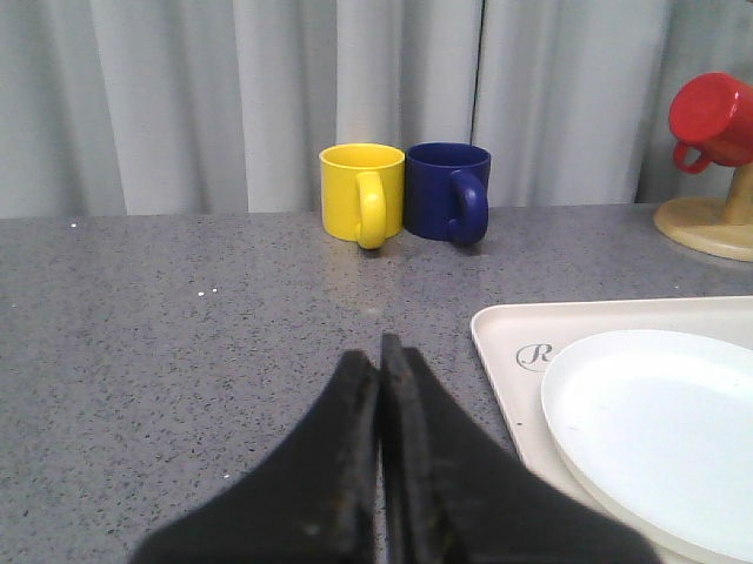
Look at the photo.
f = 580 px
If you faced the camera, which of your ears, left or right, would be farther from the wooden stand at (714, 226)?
right
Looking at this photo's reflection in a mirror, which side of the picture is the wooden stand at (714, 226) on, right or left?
left
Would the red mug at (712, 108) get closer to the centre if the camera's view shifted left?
no
